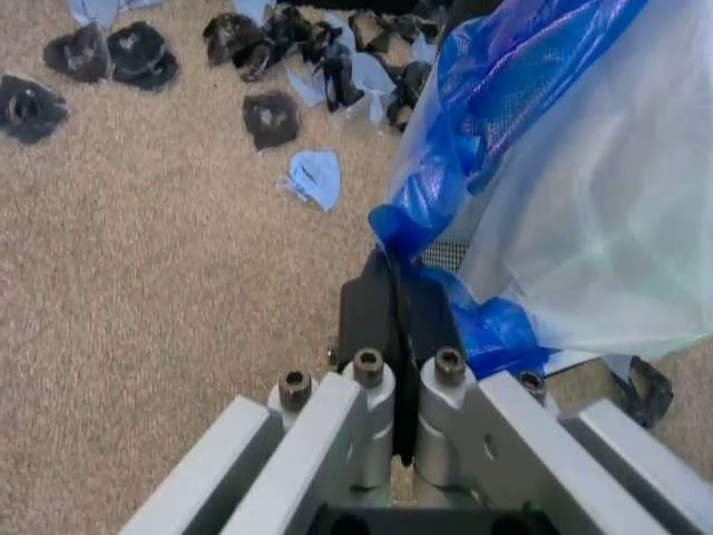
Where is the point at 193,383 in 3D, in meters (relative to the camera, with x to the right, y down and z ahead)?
(-0.126, 0.069, 0.285)

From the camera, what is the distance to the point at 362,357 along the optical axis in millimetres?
86

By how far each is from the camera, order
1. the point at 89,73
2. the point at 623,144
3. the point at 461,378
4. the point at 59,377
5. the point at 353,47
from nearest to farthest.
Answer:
the point at 461,378
the point at 623,144
the point at 59,377
the point at 89,73
the point at 353,47

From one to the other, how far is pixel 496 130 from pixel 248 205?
283mm

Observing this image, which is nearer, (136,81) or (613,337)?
(613,337)

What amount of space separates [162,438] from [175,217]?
0.480 ft

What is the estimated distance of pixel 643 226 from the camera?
104mm

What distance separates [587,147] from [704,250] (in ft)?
0.12

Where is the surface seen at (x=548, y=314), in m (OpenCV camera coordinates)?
(0.063, 0.011, 0.115)

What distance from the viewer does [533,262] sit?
116mm

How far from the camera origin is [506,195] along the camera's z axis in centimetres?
11.9

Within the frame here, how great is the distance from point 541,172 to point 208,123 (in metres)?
0.35

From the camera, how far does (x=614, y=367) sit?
372mm

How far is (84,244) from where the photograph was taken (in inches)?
11.94

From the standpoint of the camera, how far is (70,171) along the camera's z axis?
32.4 centimetres

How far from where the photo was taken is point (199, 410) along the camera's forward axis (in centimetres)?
27.9

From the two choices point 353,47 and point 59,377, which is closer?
point 59,377

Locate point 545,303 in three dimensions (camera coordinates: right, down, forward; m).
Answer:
(0.062, 0.009, 0.115)

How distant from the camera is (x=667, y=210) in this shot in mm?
101

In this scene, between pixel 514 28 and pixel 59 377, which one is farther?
pixel 59 377

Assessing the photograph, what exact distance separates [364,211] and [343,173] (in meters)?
0.04

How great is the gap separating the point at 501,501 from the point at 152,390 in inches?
10.95

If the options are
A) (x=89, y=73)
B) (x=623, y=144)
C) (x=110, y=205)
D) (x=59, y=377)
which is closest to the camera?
(x=623, y=144)
